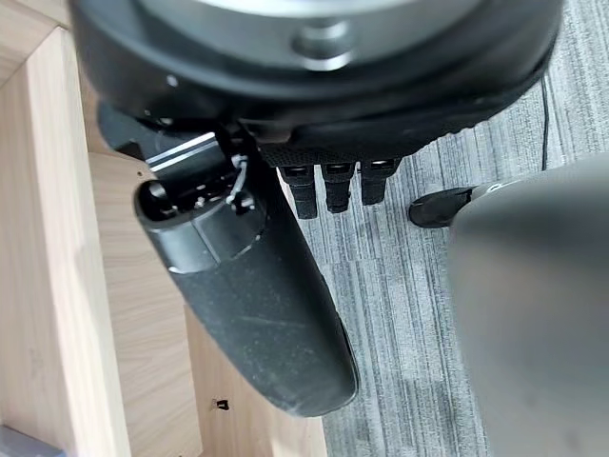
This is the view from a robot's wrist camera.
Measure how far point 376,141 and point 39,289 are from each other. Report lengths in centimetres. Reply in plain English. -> Estimated: 44.0 centimetres.
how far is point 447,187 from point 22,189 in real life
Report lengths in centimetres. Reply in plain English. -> I'd say 65.7 centimetres.
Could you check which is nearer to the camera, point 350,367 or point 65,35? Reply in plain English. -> Point 350,367 is closest.
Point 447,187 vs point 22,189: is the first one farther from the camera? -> yep
